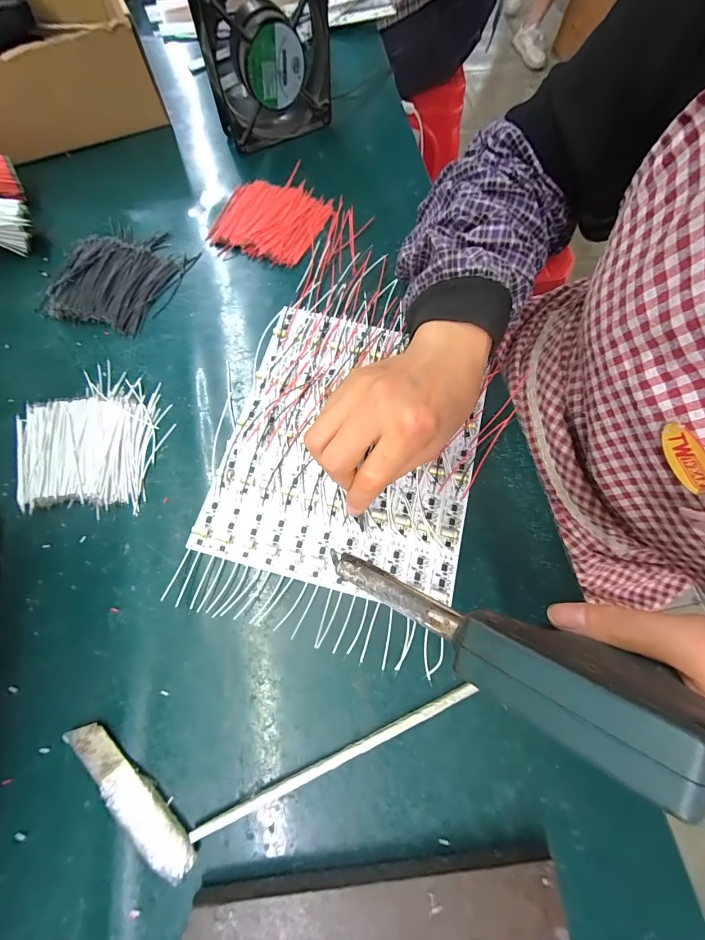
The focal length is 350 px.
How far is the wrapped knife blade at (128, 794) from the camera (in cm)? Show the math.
Edges: (79, 727), (186, 875)
Real span ≈ 10.8 cm
Span in the image = √((186 - 79)² + (875 - 727)²) = 183 px
Distance = focal length · real span / span in the image = 350 · 10.8 / 183 = 20.7 cm
